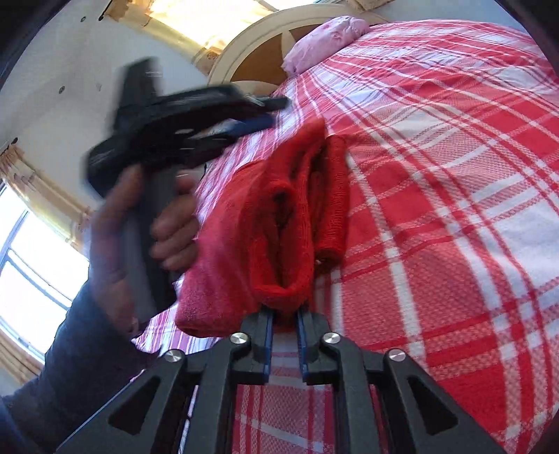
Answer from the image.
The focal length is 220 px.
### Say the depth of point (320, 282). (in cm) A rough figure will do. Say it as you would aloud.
Fourteen centimetres

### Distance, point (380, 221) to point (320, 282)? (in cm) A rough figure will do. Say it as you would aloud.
Six centimetres

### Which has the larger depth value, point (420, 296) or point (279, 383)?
Point (279, 383)

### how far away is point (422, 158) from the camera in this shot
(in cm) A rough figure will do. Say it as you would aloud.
Thirteen centimetres

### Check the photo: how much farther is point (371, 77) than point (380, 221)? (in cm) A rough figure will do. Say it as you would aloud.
Sixteen centimetres

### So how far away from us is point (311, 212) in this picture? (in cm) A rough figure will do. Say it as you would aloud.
Sixteen centimetres

